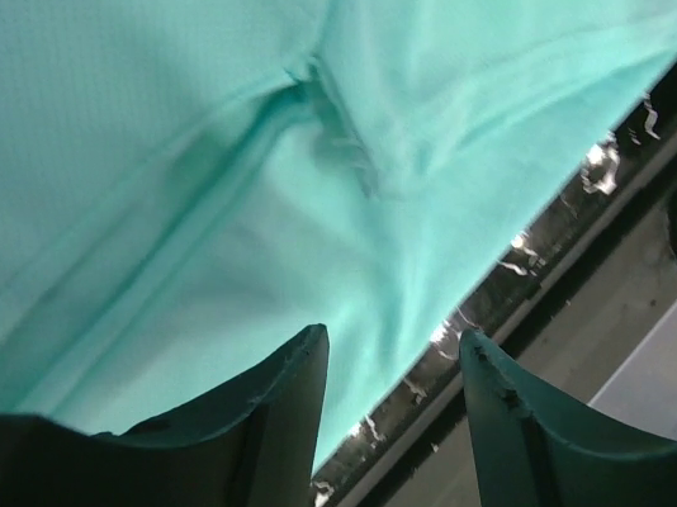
How far left or right should I steer the arm to line up with the teal cloth at pixel 244,155? I need it in meters.
0.038m left.
Forward gap along the tool axis between gripper tips and the teal cloth at pixel 244,155? I need it in meters.
0.023m or so.
